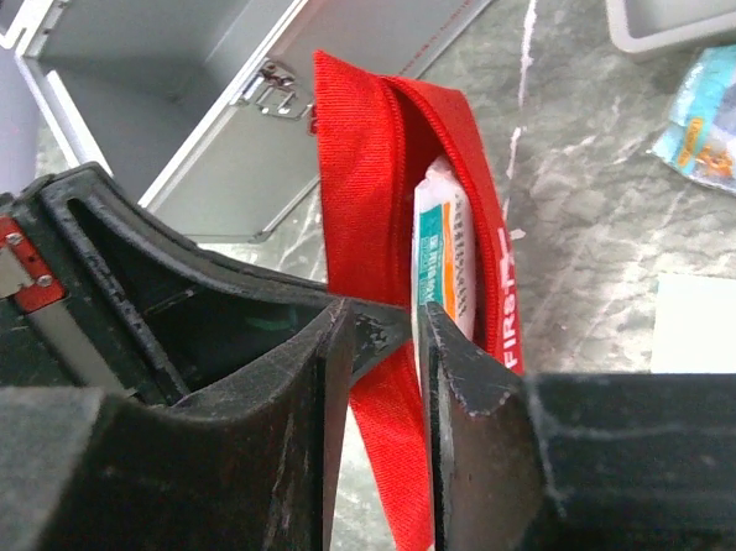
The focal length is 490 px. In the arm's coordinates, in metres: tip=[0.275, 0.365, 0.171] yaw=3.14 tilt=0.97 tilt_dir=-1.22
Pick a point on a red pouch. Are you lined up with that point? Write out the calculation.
Red pouch: at (384, 127)
Where the gripper would land, going straight down: (521, 280)
Offset right in the image ~ -0.010 m
Offset up in the image ~ 0.059 m
Image right, in the arm's axes = (cos(yaw), sin(yaw)) = (cos(3.14), sin(3.14)) = (-1.000, 0.002)
Image up, in the arm's axes = (-sin(yaw), cos(yaw)) = (-0.002, -1.000)
Move = offset right * image right + offset up * image up = -0.010 * (-1.000, 0.002) + 0.059 * (-0.002, -1.000) = (0.010, -0.059) m
Goal = tip + move = (0.275, 0.365) + (0.010, -0.059) = (0.285, 0.306) m
Length of the move = sqrt(0.010**2 + (-0.059)**2) = 0.060 m
Lined up (within 0.02 m)? 0.060 >= 0.02, so no
